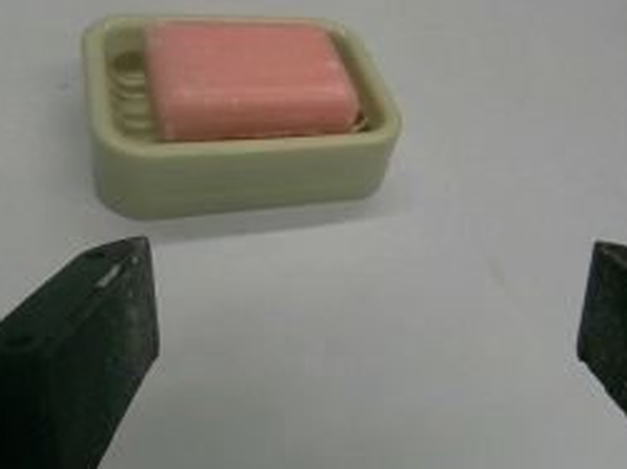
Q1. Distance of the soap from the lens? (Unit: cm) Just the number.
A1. 20.0

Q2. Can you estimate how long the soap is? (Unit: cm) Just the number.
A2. 7.6

